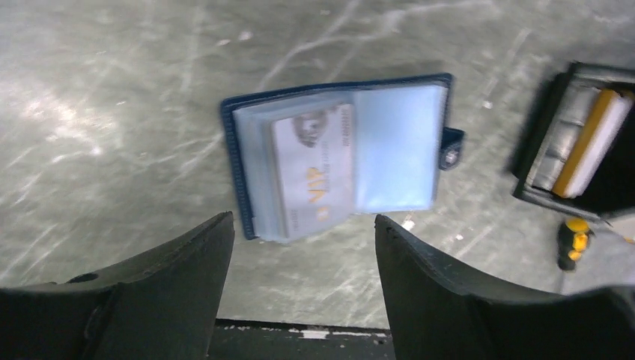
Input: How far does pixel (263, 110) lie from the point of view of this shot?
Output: roughly 190mm
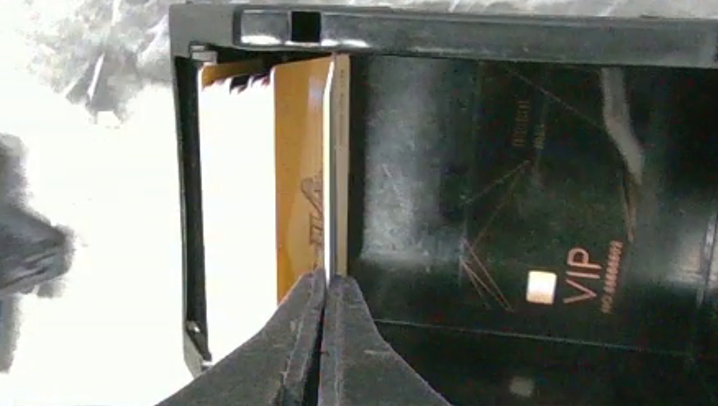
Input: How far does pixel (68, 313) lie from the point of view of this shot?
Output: roughly 287mm
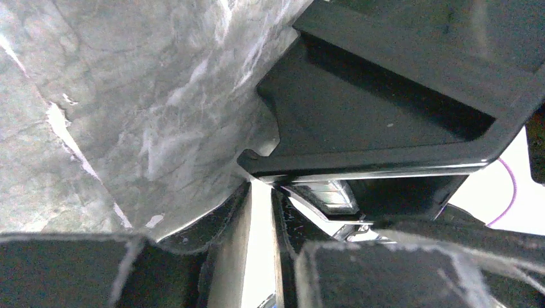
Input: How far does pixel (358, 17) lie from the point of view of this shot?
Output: roughly 94mm
